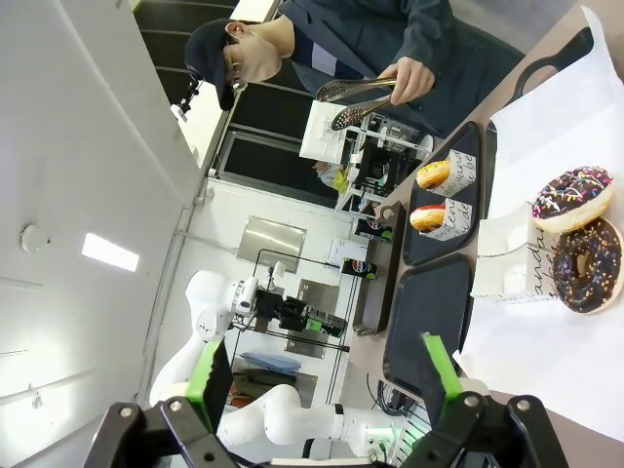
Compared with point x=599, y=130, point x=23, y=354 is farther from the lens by 1.12 m.
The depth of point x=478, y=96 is 0.69 m.
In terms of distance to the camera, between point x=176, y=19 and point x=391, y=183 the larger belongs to point x=176, y=19.
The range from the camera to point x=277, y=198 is 3.97 m.
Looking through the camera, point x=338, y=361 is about 3.78 m away.
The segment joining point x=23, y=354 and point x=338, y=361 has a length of 3.12 m.
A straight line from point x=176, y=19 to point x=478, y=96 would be 3.71 m long.
